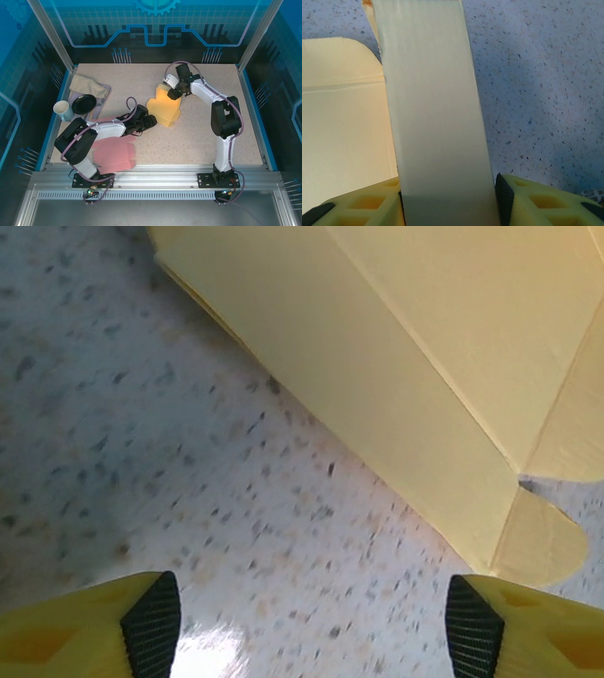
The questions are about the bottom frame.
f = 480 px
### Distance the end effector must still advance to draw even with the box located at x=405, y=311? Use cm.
around 7.2 cm

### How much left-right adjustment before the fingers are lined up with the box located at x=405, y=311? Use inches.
right 1.0 in

